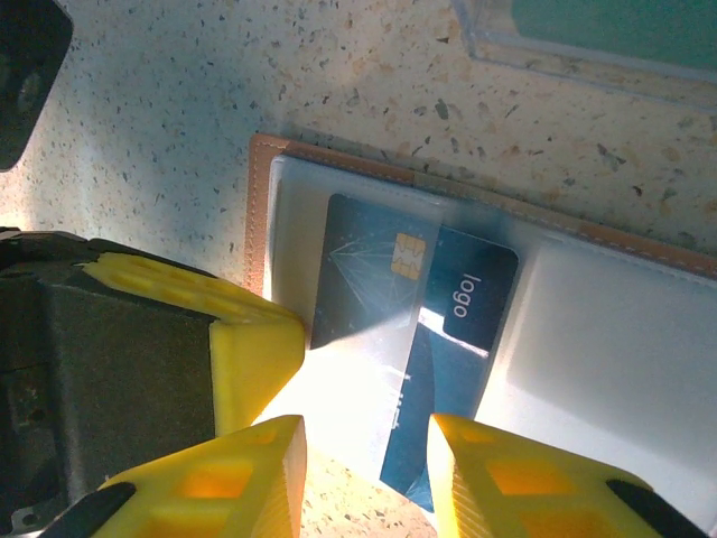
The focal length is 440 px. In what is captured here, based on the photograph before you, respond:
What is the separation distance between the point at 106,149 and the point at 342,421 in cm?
16.4

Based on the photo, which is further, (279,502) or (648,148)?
(648,148)

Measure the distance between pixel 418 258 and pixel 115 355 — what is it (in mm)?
75

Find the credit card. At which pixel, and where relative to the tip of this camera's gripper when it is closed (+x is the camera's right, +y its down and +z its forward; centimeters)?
[471, 304], offset (2.6, -2.7, 1.6)

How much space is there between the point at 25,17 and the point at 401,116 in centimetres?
8.7

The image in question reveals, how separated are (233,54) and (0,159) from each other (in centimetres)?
7.4

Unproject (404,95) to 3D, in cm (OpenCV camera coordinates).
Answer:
(1.2, -4.7, 11.5)

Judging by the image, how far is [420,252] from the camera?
11.3 cm

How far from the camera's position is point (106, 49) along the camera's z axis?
0.182 meters

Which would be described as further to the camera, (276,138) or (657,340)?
(276,138)

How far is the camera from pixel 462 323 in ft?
0.366

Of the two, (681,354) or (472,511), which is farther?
(681,354)

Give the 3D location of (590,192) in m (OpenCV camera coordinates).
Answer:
(0.051, -0.018, 0.096)

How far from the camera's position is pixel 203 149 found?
164mm

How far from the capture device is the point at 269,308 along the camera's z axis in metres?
0.135

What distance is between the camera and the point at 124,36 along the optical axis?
0.569ft

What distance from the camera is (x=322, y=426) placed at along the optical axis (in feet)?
0.496

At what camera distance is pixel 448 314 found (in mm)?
113
